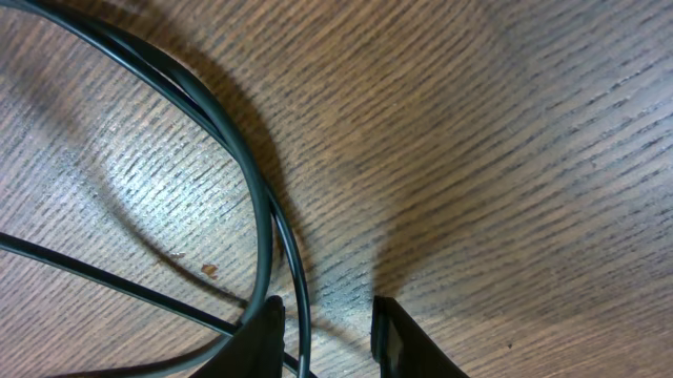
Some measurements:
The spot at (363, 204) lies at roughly 9.0 cm from the camera.
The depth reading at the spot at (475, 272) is 9.5 cm.
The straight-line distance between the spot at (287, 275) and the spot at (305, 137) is 4.3 cm.
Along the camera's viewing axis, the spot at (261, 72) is 8.0 cm out.
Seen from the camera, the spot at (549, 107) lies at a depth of 7.7 cm.
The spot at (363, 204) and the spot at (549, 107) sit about 4.9 cm from each other.
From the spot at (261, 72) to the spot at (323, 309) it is 7.0 cm.
